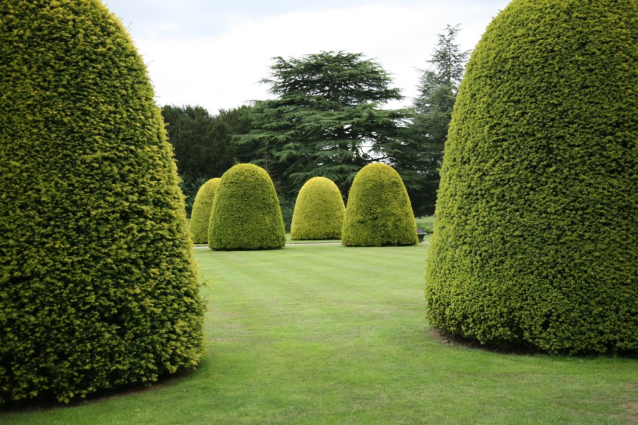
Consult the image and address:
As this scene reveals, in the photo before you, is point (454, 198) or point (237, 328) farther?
point (237, 328)

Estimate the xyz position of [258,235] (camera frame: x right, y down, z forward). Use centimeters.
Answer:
(-250, 94, 2173)

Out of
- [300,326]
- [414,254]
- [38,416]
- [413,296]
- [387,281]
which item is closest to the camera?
[38,416]

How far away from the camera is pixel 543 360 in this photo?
5.31m

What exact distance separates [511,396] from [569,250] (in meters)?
1.72

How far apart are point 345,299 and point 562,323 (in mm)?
4591

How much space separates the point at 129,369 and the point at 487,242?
375 cm

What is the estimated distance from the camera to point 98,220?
438 centimetres

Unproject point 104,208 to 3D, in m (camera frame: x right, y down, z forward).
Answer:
(-1.78, -0.04, 4.39)

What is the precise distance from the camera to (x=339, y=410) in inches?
164

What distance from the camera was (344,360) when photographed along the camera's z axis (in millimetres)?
5582

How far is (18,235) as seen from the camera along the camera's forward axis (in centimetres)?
413

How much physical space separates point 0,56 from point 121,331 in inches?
96.5

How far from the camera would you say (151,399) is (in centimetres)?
446

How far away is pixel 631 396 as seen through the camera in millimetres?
4293

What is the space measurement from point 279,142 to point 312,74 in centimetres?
626

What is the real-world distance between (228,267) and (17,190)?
11.3m

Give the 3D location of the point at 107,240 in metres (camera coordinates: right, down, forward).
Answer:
(-1.75, 0.23, 4.40)

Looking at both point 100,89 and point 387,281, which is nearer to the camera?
point 100,89

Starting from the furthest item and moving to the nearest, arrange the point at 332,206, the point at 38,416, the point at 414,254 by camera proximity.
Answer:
the point at 332,206 → the point at 414,254 → the point at 38,416

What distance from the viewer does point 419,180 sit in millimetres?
41719

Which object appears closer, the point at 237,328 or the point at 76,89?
the point at 76,89

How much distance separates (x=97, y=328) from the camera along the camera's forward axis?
4.32m
